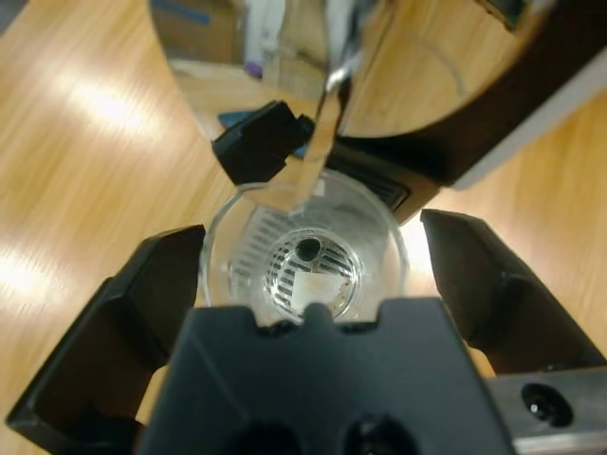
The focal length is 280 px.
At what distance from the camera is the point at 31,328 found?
20.2cm

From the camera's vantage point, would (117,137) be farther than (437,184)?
Yes

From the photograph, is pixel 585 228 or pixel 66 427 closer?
pixel 66 427

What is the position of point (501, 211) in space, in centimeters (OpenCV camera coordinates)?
(14.3, -2.5, 21.0)

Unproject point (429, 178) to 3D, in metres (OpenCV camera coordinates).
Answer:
(0.037, -0.021, 0.087)

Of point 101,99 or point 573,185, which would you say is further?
point 101,99

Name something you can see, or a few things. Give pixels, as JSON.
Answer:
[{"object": "clear cup", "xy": [304, 270]}]

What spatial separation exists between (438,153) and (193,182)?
192 mm

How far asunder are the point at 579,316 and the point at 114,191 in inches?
14.04

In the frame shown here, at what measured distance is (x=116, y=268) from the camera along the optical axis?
0.209 metres

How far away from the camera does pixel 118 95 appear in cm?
23.5

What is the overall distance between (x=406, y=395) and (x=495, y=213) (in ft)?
0.700

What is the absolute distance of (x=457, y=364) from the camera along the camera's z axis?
4.6cm

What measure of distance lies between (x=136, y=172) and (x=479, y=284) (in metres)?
0.244

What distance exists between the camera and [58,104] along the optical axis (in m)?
0.236

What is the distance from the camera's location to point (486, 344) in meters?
0.083

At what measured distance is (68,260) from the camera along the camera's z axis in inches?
8.31

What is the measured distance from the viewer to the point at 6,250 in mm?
214
